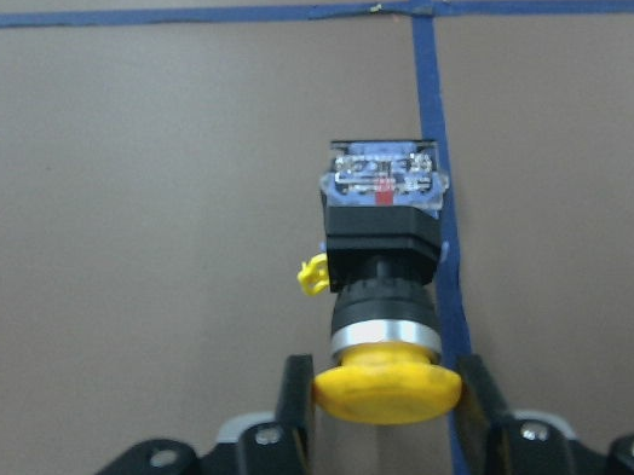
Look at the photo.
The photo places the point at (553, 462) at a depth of 0.097 m.
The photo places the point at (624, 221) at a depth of 0.234 m.
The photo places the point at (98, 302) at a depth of 0.217 m.
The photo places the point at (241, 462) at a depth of 0.101 m.
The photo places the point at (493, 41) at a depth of 0.268 m.
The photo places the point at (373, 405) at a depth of 0.138 m.
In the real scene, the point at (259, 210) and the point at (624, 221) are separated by 0.156 m, point to point.
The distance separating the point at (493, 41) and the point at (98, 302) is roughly 0.212 m.
